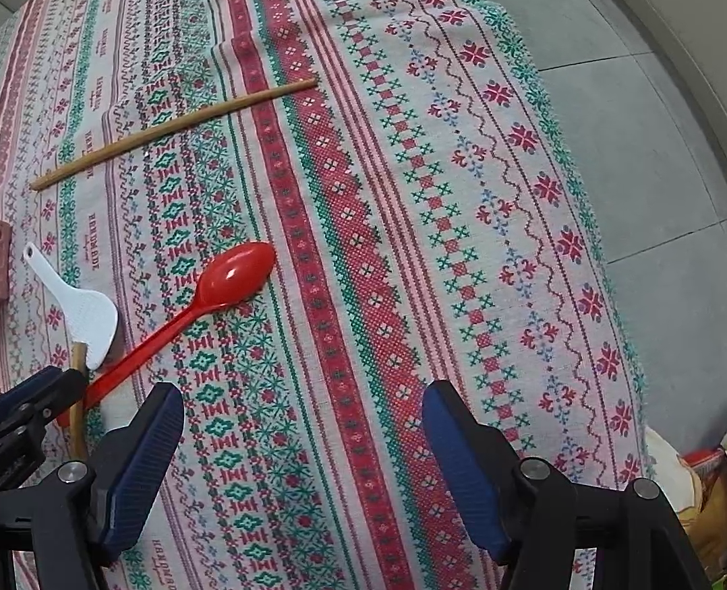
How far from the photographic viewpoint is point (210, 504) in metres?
0.193

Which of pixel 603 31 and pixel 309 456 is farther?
pixel 603 31

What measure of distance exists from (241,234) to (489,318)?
0.432 ft

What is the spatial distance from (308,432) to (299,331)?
0.050 m

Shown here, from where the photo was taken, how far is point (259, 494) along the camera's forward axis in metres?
0.190

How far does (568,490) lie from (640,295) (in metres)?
0.513

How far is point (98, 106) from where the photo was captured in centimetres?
25.8

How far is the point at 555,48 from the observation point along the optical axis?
525 millimetres

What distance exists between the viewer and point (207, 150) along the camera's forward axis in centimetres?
22.3

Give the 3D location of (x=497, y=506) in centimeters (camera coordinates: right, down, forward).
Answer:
(2.7, 4.0, 6.9)

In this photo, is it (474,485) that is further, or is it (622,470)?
(622,470)

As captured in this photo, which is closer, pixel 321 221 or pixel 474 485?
pixel 474 485

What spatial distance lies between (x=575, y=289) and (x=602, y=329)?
0.023 metres

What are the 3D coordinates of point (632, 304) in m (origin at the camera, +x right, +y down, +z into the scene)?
(0.355, 0.015, 0.462)

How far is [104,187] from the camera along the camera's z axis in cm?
23.5

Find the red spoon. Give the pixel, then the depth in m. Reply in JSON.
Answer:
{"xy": [235, 272], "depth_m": 0.200}

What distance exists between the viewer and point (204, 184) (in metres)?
0.220

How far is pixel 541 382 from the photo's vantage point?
17.5cm
